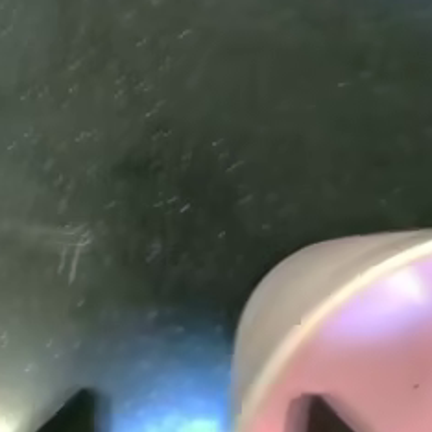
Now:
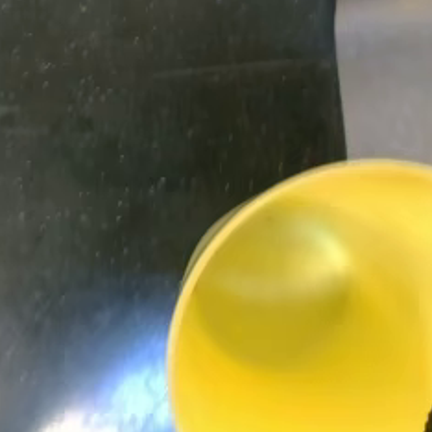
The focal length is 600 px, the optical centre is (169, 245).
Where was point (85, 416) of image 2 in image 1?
out of view
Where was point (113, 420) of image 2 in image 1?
out of view
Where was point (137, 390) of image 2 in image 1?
out of view
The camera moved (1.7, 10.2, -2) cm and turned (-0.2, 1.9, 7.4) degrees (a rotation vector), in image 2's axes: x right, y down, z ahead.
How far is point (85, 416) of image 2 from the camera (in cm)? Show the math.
In image 1: out of view, so can't triangulate
Estimated depth ≈ 19.3 cm
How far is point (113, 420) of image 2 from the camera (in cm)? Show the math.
In image 1: out of view, so can't triangulate
Estimated depth ≈ 19.4 cm
